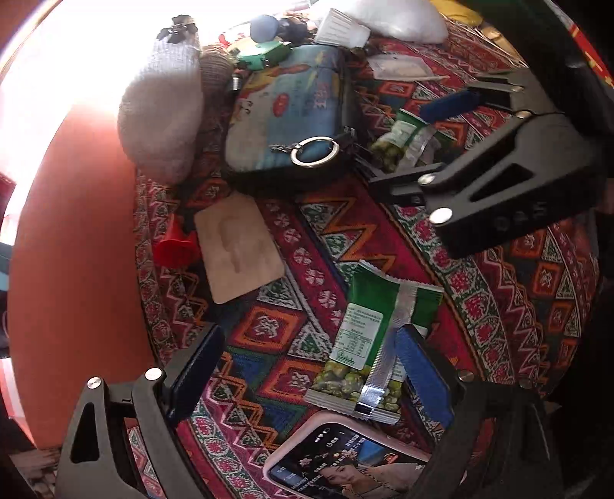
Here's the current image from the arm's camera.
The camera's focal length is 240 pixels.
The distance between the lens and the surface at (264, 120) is 16.4 cm.
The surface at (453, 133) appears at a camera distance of 16.6 cm.
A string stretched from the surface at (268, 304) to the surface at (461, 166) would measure 13.7 cm.
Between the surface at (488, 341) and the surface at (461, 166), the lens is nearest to the surface at (461, 166).
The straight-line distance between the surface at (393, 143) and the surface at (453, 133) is 7.8 cm.
